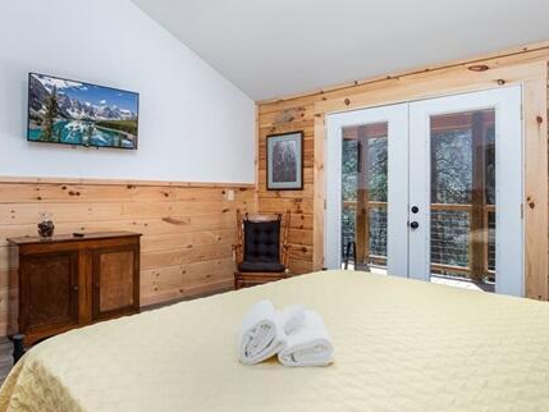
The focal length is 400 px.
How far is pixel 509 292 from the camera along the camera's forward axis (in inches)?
125

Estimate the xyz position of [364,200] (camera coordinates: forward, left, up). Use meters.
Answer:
(4.03, -0.89, 0.06)

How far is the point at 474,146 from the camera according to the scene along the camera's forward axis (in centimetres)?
331

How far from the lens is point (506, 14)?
9.32 ft

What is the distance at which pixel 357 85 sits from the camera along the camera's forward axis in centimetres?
404

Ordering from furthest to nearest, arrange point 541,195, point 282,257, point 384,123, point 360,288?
point 282,257, point 384,123, point 541,195, point 360,288

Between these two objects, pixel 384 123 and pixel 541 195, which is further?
pixel 384 123

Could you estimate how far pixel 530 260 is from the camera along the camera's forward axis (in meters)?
3.07

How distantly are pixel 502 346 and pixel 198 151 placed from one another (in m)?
3.52

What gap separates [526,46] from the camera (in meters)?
3.03

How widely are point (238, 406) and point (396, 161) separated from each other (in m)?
3.11

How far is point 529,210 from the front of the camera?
3.06 metres

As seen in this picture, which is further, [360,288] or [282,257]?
[282,257]

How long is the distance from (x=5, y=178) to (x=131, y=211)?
3.56ft

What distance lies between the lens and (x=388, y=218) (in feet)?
12.5

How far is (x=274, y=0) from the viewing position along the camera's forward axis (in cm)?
329

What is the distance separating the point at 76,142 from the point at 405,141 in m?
2.91

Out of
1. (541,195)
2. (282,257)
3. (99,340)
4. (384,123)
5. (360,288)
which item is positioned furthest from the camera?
(282,257)

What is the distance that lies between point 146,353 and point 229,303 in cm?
62

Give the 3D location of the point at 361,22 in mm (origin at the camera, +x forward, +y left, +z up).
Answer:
(3288, -723, 1534)

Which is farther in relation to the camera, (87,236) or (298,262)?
(298,262)

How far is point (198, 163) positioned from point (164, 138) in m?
0.49

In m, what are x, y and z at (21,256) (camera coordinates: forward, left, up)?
(2.76, 1.77, -0.35)
